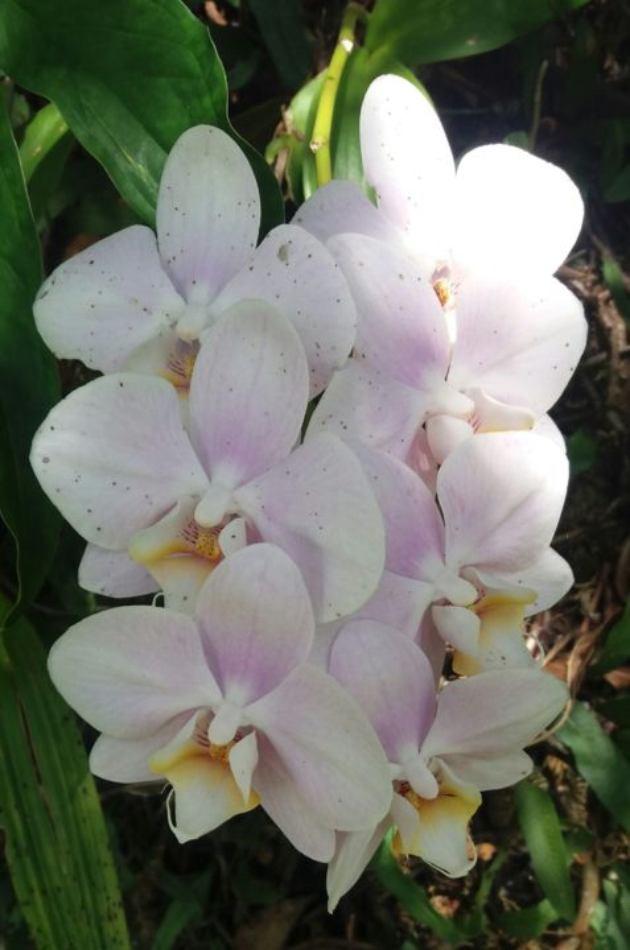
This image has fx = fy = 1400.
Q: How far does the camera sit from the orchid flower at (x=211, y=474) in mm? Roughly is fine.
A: around 354 millimetres
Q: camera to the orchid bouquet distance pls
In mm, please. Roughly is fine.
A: around 334 millimetres
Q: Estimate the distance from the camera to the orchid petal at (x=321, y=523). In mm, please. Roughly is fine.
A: around 336 millimetres
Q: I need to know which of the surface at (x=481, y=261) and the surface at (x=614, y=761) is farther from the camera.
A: the surface at (x=614, y=761)
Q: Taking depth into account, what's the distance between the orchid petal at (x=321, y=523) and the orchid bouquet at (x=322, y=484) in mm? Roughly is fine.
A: around 9 millimetres
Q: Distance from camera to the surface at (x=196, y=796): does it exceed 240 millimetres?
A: yes
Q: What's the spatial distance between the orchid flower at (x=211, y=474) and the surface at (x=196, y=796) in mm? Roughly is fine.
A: around 81 millimetres
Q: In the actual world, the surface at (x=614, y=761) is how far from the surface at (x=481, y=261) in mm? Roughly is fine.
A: around 238 millimetres
